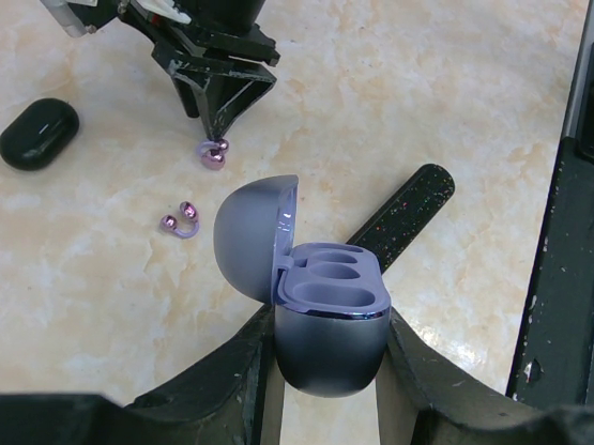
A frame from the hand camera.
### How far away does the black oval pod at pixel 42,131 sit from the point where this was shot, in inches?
13.9

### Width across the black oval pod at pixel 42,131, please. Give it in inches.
1.6

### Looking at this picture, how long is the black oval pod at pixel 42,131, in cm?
6.5

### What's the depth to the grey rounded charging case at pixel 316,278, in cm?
11.0

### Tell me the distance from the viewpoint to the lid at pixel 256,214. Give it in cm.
10.4

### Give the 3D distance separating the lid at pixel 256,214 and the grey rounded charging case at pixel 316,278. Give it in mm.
21

